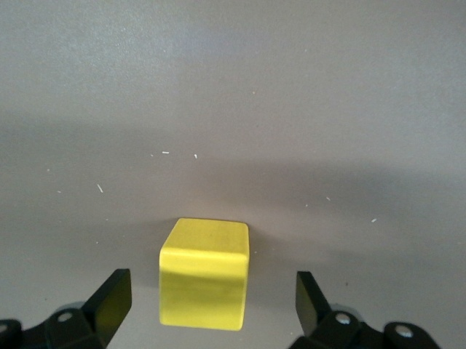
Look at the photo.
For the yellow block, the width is 0.048 m.
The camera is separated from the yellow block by 0.156 m.
